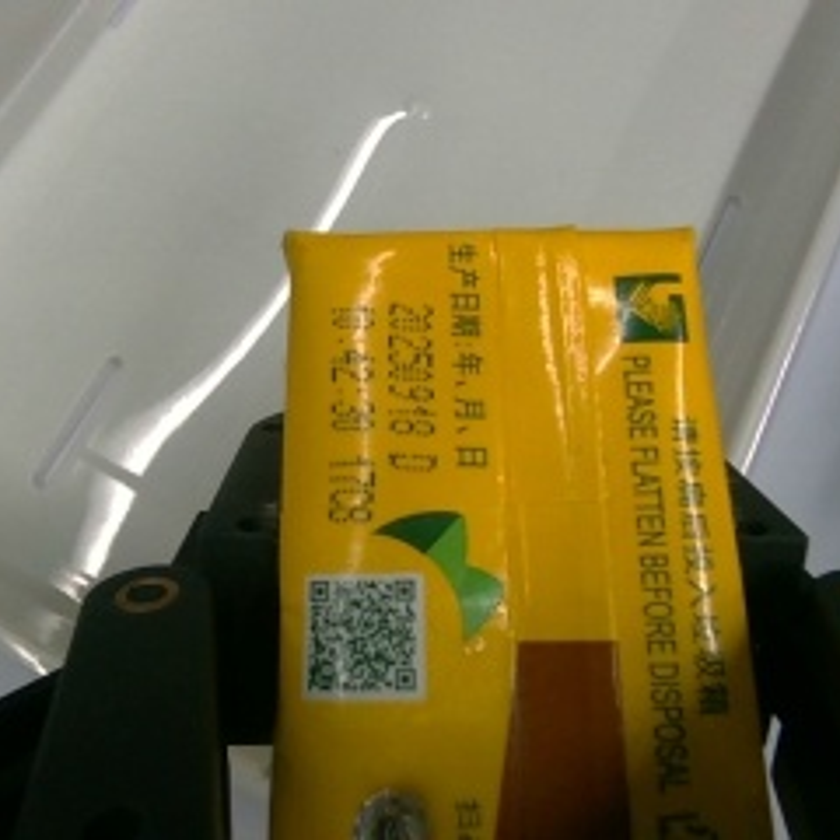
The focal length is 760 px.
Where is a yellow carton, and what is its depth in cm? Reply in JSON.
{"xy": [519, 687], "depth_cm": 6.8}
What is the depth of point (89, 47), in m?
0.211
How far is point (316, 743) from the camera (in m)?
0.068
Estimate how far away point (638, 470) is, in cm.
7.3
